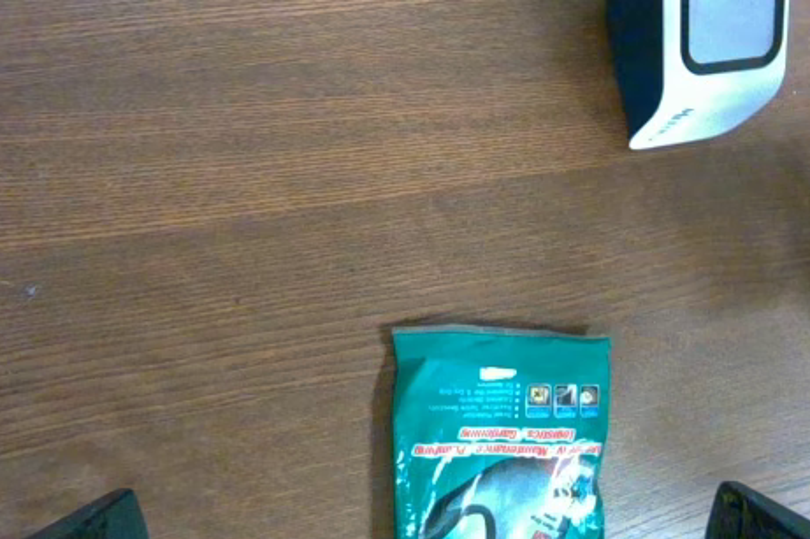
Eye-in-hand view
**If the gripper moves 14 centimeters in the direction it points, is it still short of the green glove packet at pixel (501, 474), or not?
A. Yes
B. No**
A

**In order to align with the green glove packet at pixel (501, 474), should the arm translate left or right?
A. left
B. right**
B

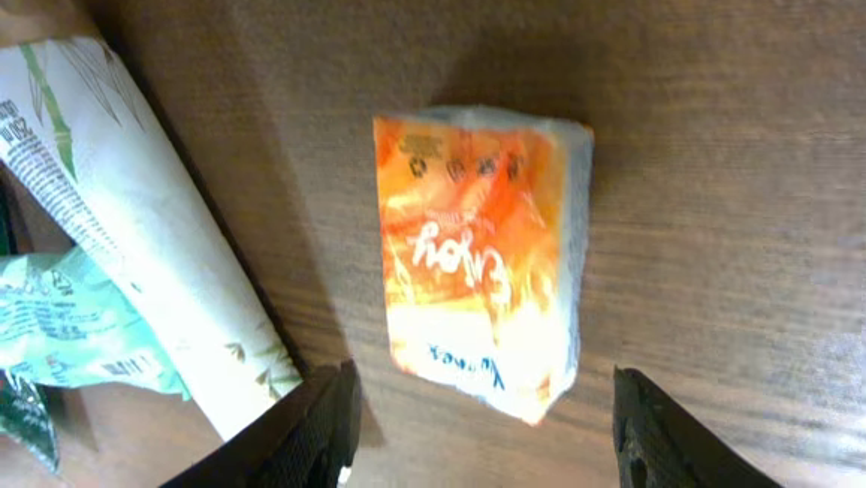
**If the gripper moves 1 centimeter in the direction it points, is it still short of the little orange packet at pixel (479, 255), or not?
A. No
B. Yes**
B

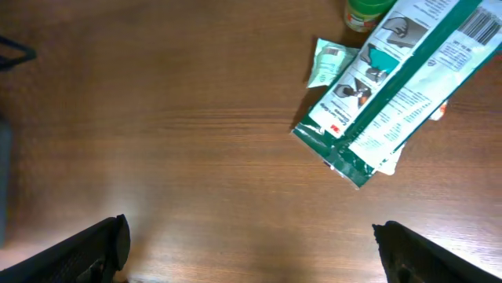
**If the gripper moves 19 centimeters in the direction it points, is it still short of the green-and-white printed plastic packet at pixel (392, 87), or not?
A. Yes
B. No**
A

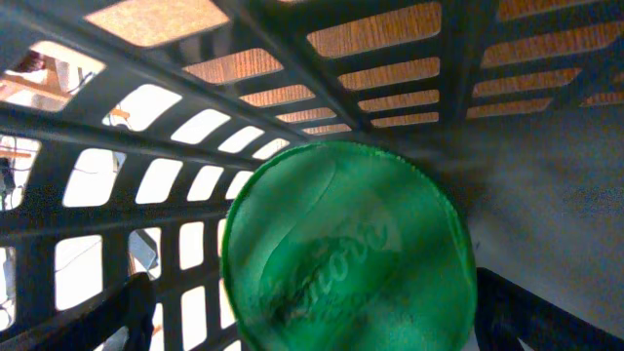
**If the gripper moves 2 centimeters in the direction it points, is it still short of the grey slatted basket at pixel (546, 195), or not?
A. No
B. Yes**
B

